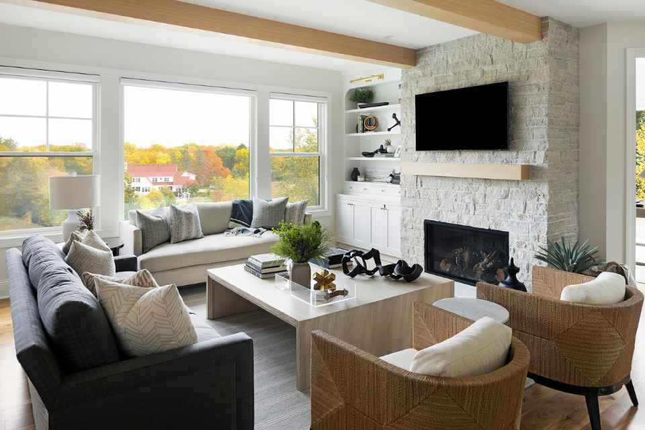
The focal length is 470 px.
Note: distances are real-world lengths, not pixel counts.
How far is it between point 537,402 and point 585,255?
1901 millimetres

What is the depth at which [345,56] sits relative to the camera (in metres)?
4.61

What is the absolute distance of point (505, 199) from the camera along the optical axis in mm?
4375

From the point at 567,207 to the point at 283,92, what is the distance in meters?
3.66

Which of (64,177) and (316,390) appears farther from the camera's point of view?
(64,177)

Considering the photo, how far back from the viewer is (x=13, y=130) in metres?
4.47

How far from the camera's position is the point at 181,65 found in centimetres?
529

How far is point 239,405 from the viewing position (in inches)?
76.9

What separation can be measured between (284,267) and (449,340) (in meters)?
2.11

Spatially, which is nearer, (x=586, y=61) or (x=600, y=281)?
(x=600, y=281)

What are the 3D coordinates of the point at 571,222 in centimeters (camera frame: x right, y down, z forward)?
(228, 7, 429)

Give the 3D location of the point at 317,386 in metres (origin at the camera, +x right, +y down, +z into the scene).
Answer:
(-0.02, 0.69, 1.88)

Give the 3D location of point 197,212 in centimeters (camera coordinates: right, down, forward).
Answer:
(-136, -3, 507)

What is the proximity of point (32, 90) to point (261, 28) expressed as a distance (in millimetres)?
2386

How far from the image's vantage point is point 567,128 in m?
4.19

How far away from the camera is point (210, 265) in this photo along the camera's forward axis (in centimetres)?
467

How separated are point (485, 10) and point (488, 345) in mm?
2810

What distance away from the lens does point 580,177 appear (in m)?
4.33

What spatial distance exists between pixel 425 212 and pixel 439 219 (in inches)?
8.3

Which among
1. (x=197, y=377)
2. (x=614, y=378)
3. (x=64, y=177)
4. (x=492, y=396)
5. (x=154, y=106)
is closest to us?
(x=492, y=396)

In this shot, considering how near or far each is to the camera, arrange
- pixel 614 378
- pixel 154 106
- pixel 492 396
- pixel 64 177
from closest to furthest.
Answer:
pixel 492 396 < pixel 614 378 < pixel 64 177 < pixel 154 106

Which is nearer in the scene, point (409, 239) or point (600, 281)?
point (600, 281)

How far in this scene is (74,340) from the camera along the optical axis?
5.38 feet
